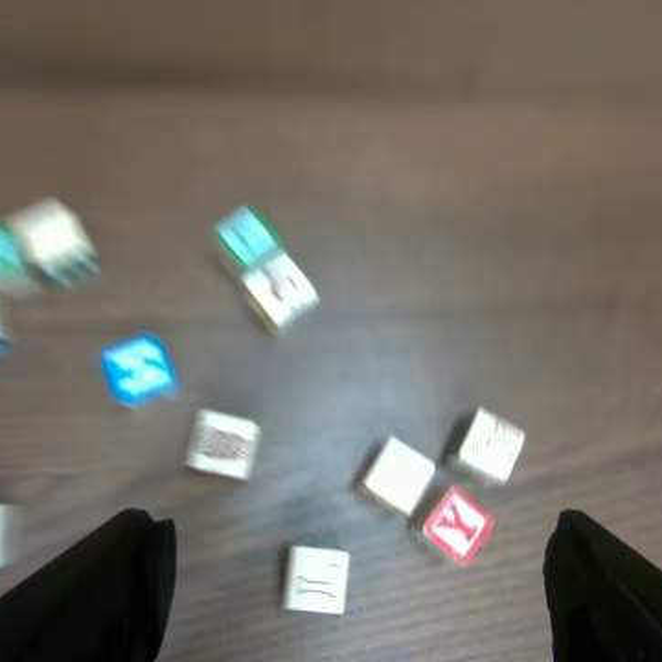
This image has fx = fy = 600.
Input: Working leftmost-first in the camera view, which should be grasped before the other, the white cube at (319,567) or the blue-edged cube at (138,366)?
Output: the blue-edged cube
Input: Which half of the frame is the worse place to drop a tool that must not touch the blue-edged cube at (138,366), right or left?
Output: left
